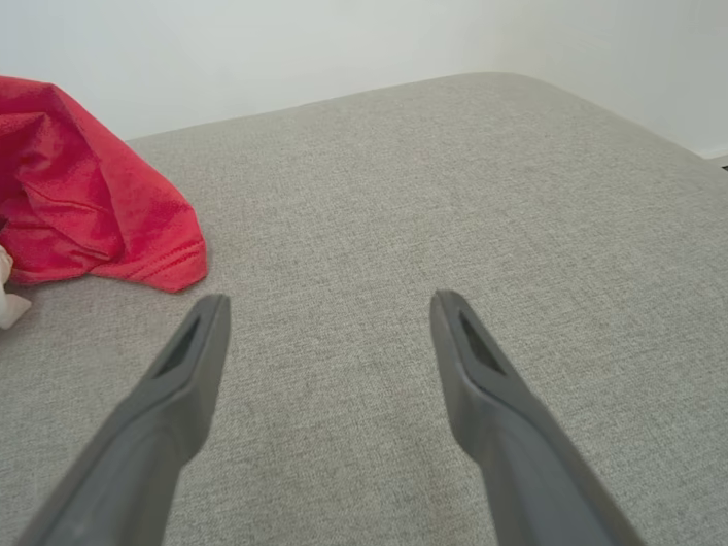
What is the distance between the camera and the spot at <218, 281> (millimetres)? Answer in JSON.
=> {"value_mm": 250}
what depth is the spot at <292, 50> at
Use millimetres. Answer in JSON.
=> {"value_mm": 599}
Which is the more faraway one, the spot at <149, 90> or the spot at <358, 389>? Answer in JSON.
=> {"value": "spot at <149, 90>"}
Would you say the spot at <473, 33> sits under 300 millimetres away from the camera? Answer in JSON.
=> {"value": false}
